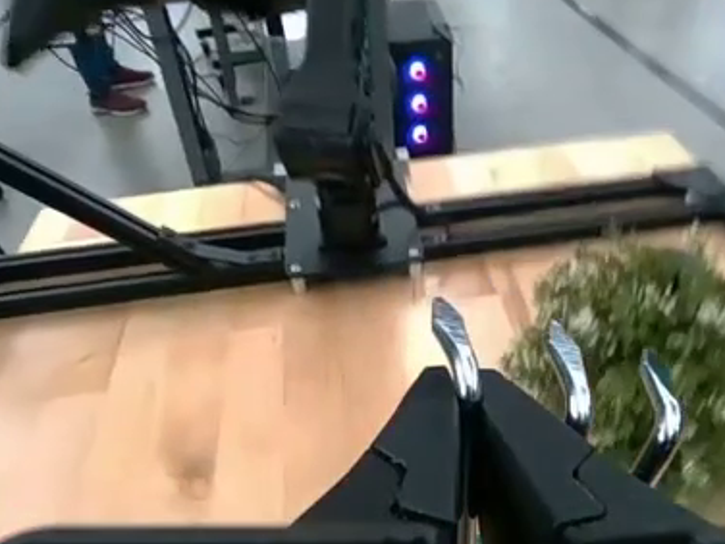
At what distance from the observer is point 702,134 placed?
2.341 m

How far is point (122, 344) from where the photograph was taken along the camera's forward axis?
21.24 inches

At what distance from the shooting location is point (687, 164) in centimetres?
64.6

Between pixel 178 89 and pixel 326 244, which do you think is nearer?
pixel 326 244

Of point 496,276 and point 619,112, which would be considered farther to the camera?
point 619,112

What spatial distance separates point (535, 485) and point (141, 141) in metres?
2.674

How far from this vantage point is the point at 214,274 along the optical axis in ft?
1.884

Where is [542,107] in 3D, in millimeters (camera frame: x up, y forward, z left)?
(698, 2627, -766)

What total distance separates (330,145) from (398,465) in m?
0.440

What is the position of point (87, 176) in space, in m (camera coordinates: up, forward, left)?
(0.346, 2.364, 0.997)

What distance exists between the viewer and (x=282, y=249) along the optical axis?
585 mm

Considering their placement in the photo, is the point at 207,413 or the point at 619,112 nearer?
the point at 207,413

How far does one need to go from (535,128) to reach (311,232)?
209.8 centimetres

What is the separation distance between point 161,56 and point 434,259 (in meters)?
1.386

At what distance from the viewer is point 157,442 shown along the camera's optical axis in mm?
455

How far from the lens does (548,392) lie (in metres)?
0.361

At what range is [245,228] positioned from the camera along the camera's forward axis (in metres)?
0.622

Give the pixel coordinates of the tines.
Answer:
(450, 352)
